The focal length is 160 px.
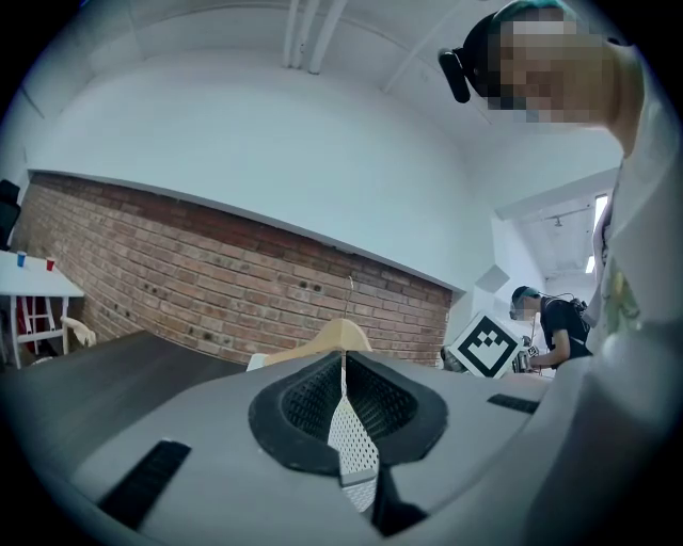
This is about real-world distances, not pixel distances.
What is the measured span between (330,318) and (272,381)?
76.6 centimetres

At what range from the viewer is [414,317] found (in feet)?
3.290

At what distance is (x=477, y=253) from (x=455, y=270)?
263 mm

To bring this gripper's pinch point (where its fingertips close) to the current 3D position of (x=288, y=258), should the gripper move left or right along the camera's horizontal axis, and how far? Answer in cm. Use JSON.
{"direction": "left", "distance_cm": 27.6}

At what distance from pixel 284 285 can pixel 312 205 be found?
39.7 cm

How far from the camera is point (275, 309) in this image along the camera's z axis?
0.716m

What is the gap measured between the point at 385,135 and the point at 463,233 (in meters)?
0.954

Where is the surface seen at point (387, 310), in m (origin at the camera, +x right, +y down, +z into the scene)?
(0.267, 0.236, 0.932)

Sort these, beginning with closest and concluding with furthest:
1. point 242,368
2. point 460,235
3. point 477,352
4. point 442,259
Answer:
point 477,352, point 242,368, point 442,259, point 460,235

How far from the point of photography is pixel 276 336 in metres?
0.703

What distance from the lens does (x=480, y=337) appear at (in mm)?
138

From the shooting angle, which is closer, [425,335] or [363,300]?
[363,300]

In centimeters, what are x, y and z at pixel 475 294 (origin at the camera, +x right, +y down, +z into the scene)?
(98.5, 17.4, 99.9)

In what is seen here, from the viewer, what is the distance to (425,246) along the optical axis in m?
0.916

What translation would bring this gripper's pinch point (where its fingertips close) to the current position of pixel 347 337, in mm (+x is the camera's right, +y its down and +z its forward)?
(-1, 56, 146)

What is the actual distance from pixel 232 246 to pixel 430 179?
4.471ft

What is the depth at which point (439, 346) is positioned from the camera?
1072mm

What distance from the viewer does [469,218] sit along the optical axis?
1.149 meters

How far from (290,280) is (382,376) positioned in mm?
737

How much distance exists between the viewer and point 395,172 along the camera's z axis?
2.956 feet

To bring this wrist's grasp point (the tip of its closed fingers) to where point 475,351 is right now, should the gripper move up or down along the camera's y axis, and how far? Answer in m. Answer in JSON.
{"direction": "down", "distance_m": 0.033}

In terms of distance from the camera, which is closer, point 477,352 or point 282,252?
point 477,352

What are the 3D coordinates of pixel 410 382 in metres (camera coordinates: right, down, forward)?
(0.030, 0.050, 0.062)

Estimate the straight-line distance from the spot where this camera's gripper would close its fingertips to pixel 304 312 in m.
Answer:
0.699

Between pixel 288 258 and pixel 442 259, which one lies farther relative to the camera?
pixel 442 259

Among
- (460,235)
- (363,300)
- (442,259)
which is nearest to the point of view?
(363,300)

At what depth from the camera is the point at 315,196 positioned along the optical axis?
70.1 cm
